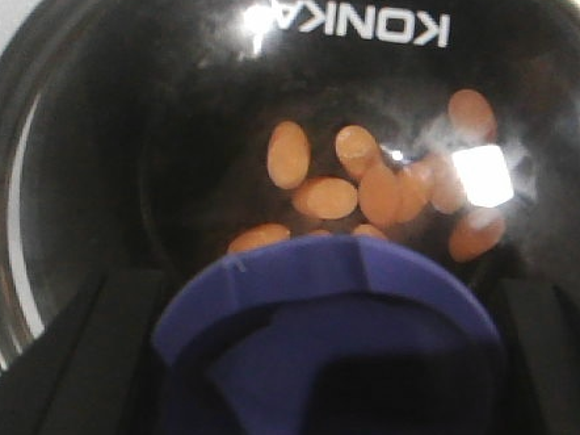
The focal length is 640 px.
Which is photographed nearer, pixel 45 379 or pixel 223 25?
pixel 45 379

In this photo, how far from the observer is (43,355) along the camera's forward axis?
86mm

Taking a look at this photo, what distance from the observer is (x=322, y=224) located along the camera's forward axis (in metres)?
0.265

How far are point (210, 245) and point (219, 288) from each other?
0.177 meters

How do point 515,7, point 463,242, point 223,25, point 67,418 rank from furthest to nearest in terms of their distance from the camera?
point 463,242, point 223,25, point 515,7, point 67,418

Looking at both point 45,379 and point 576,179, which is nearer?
point 45,379

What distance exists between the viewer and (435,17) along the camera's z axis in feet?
0.696

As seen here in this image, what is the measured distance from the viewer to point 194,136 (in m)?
0.248

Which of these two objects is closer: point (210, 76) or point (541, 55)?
point (541, 55)

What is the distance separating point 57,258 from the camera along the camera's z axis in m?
0.222

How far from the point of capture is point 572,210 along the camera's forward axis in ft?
0.734

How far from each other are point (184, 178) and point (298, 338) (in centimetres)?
17.2

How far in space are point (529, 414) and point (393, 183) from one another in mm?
176

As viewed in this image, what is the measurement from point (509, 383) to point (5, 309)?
162 millimetres

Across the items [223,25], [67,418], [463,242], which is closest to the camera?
[67,418]

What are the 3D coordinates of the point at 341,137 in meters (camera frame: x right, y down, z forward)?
(0.021, -0.032, 0.256)

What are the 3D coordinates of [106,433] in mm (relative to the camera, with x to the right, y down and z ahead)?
(-21, 24, 77)

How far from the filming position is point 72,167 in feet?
0.725

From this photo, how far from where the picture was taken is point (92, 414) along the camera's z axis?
0.079 meters

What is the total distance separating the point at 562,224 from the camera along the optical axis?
227 millimetres

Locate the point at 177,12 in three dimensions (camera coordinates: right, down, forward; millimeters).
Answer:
(-38, -69, 216)

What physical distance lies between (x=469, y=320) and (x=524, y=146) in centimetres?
15.9

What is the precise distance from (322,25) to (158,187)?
88 mm
